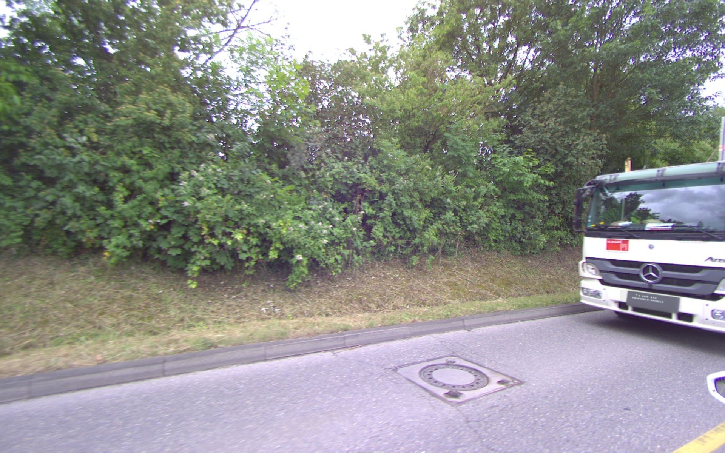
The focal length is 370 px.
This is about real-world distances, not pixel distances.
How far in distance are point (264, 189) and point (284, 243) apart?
0.98 m

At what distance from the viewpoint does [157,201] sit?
554 centimetres

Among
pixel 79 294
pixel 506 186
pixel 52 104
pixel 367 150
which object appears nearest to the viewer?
pixel 79 294

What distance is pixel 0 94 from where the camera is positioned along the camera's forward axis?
16.7 ft

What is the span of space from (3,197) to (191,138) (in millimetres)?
2638

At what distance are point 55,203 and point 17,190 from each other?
35.2 inches

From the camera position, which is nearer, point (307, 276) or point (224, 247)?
point (224, 247)

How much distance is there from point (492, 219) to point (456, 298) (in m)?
3.05

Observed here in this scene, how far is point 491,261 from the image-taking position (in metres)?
9.29

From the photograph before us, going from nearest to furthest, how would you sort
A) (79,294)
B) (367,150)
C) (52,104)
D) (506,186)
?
(79,294) < (52,104) < (367,150) < (506,186)

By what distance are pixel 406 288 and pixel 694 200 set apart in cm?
517

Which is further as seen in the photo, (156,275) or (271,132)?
(271,132)

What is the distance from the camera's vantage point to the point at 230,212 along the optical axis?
5931mm

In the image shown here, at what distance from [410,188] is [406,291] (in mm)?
2929

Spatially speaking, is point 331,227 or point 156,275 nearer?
point 156,275

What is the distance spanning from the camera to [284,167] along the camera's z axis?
733cm

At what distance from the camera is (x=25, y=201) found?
537cm

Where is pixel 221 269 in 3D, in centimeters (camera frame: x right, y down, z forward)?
(-248, 67, 642)

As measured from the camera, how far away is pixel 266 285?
6.45m

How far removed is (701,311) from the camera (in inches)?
206

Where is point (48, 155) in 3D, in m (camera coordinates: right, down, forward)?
(-4.29, -0.96, 5.03)

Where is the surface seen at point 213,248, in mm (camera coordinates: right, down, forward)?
(-2463, 309, 6033)

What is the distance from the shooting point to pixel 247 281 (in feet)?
20.9
